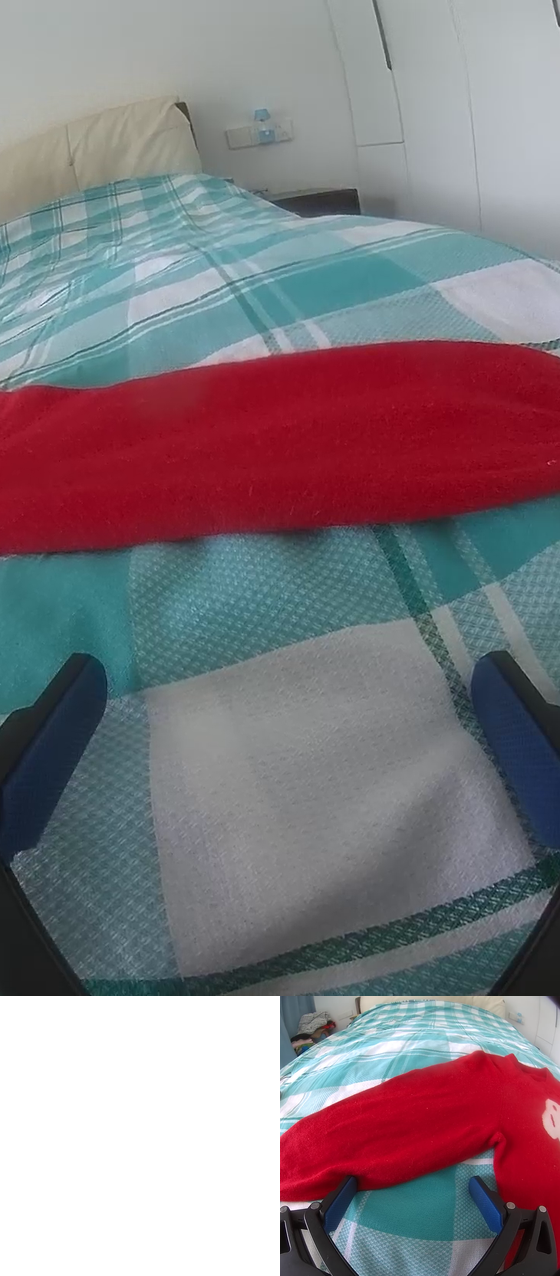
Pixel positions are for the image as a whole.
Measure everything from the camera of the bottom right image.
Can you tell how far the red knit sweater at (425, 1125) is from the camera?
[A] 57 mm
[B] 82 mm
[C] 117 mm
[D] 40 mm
C
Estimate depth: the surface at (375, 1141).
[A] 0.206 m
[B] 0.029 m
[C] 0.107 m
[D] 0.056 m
C
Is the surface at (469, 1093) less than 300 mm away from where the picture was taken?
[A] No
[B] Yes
B
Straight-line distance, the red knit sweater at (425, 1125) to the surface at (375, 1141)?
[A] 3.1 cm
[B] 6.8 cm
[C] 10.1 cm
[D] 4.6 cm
D
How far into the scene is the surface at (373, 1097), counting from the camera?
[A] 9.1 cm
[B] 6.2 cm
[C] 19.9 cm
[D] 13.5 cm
D
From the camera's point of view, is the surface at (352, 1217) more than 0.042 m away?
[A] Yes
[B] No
A
